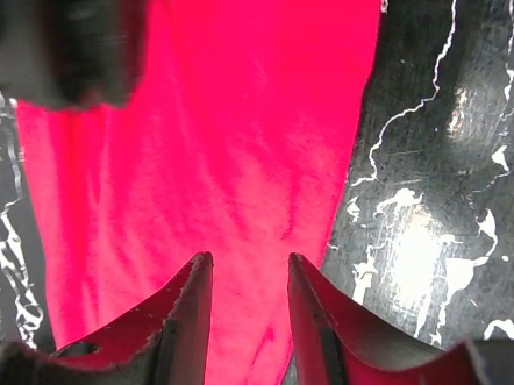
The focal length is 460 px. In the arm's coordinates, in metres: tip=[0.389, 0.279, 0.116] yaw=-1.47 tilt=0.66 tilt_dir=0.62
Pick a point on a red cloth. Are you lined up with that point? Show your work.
Red cloth: pixel (226, 154)
Spot straight below the gripper: (317, 187)
Offset right in the image: about -0.050 m
Offset up in the image: about 0.015 m
Image right, in the arm's axes = (cos(yaw), sin(yaw)) = (cos(-1.47), sin(-1.47)) = (0.101, -0.995)
Image up, in the arm's axes = (-sin(yaw), cos(yaw)) = (0.995, 0.101)
Move = offset right * image right + offset up * image up = -0.050 * (0.101, -0.995) + 0.015 * (0.995, 0.101) = (0.010, 0.051) m
New position = tip + move = (0.389, 0.279) + (0.010, 0.051) = (0.399, 0.330) m
Length of the move = sqrt(0.010^2 + 0.051^2) = 0.052 m
Lined up (within 0.02 m)? 0.052 >= 0.02, so no
